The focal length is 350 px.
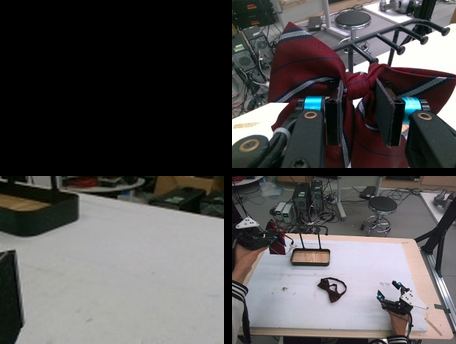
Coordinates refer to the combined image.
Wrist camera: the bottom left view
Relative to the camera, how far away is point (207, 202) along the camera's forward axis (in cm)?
175.5

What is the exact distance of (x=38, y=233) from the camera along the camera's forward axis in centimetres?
39.0

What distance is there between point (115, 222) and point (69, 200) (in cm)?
6.3

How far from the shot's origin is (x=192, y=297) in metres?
0.262

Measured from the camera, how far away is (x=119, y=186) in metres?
2.667

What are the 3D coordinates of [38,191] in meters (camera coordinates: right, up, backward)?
(-0.103, 0.098, -0.490)

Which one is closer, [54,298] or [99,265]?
[54,298]

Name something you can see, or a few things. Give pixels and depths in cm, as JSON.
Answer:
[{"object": "white table mat", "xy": [169, 279], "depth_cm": 29.0}]

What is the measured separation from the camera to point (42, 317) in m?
0.239

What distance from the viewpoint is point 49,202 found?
47.8 centimetres

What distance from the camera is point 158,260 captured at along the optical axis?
0.323m

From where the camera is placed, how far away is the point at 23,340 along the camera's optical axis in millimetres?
217

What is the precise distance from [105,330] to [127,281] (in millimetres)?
69

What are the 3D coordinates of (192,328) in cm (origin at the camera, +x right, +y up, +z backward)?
(5.3, -4.5, -22.5)

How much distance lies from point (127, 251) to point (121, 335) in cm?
13.8

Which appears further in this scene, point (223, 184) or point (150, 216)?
point (223, 184)

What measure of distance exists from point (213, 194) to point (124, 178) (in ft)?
3.712

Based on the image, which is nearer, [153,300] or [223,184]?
[153,300]
